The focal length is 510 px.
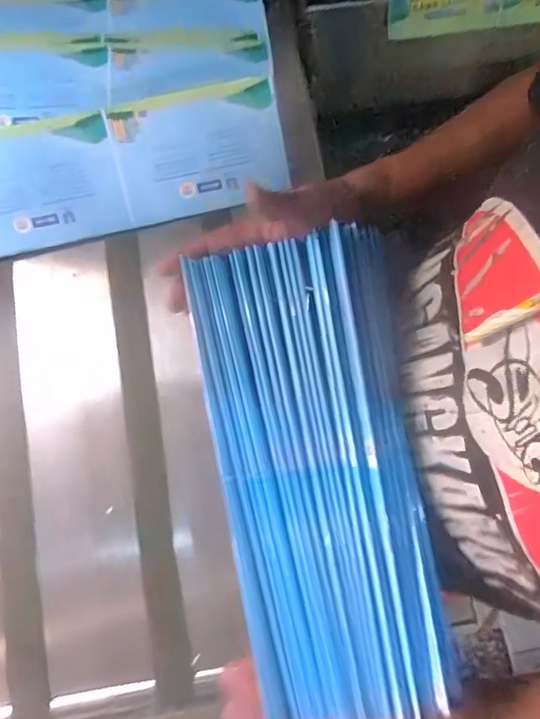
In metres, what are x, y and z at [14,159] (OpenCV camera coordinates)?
(-0.226, -0.177, 0.459)

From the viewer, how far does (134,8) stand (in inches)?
20.19

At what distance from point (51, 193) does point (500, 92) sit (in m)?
0.385

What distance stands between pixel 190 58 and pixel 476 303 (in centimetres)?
38.3

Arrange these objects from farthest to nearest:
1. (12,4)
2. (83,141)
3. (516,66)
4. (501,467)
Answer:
(516,66) → (12,4) → (83,141) → (501,467)

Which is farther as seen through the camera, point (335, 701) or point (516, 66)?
point (516, 66)

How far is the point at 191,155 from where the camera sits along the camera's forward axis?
1.564 feet

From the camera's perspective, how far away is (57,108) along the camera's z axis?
473mm

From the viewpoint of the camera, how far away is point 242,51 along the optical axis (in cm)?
50.1

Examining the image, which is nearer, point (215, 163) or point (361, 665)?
point (361, 665)

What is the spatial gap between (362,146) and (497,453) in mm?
655

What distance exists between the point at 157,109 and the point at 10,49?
157mm

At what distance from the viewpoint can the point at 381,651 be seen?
315mm

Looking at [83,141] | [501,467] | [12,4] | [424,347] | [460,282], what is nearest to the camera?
[501,467]

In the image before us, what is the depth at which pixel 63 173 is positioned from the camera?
18.44 inches

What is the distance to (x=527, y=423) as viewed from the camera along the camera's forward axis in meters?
0.240

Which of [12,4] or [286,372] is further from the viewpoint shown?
[12,4]

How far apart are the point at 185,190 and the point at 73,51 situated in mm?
173

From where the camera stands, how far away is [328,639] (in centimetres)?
31.7

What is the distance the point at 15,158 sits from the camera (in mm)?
459

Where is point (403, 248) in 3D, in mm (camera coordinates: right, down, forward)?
(97, -81, 373)

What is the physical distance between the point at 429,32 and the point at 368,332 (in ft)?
1.870

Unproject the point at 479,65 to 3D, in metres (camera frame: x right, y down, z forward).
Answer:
(0.304, -0.426, 0.740)
